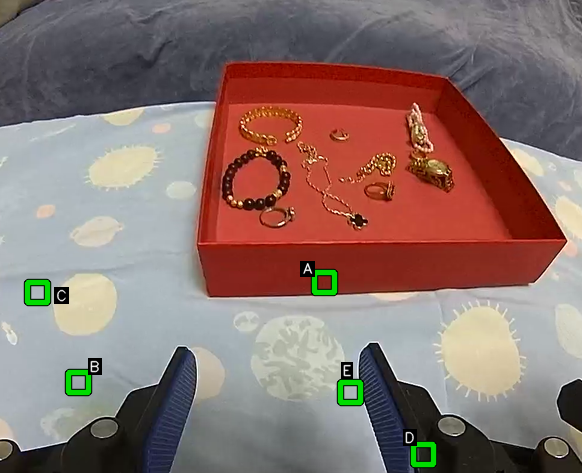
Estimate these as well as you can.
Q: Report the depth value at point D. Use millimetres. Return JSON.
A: {"answer_mm": 68}
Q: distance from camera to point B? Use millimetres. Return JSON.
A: {"answer_mm": 174}
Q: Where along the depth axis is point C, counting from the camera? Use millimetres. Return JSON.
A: {"answer_mm": 208}
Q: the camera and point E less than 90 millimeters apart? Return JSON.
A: {"answer": false}
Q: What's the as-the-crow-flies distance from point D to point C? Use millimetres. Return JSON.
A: {"answer_mm": 244}
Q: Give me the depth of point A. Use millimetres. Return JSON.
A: {"answer_mm": 216}
